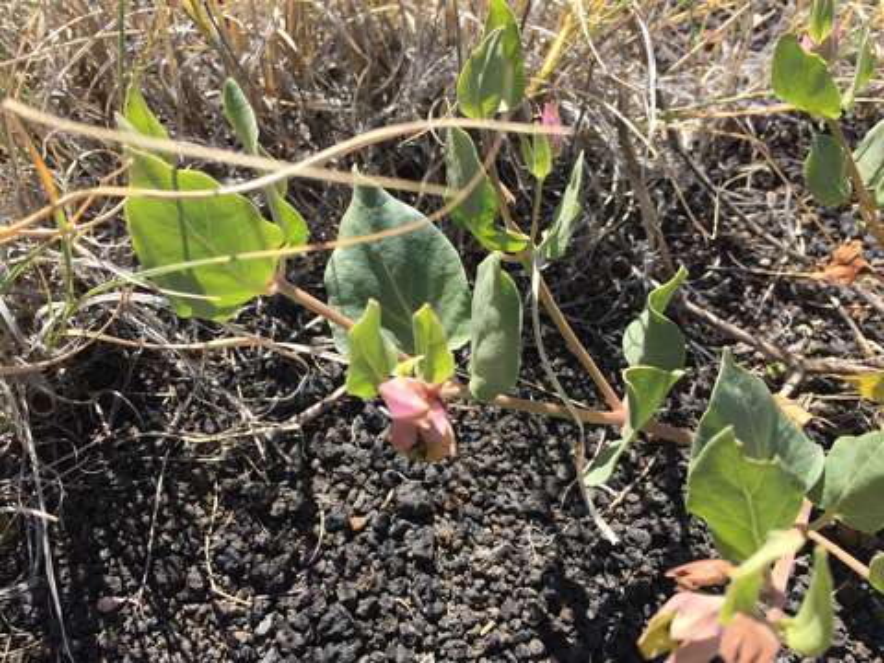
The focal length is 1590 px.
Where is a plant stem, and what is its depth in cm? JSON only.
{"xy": [463, 389], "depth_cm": 36.6}
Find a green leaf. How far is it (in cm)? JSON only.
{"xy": [396, 271], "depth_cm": 38.0}
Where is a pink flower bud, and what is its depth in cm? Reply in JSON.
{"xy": [418, 418], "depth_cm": 33.1}
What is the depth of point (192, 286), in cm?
36.2
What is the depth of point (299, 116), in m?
0.500
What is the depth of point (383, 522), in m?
0.429
